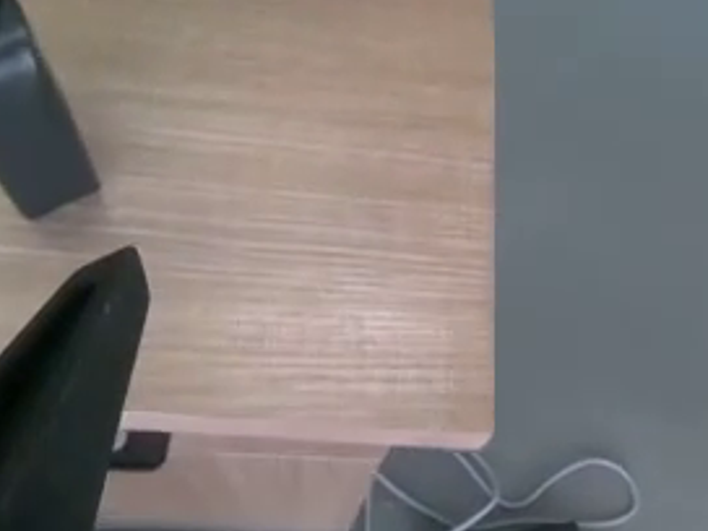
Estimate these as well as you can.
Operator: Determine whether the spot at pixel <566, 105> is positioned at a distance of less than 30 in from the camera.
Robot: no
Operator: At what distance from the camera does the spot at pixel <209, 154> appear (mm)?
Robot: The spot at pixel <209, 154> sits about 375 mm away.
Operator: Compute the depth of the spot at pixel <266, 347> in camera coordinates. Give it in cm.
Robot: 34 cm.
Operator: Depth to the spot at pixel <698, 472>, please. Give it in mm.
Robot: 1078 mm, roughly.
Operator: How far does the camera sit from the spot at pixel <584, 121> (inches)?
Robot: It's roughly 51 in from the lens.
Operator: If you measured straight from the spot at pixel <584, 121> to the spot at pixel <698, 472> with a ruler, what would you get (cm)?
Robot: Somewhere around 55 cm.
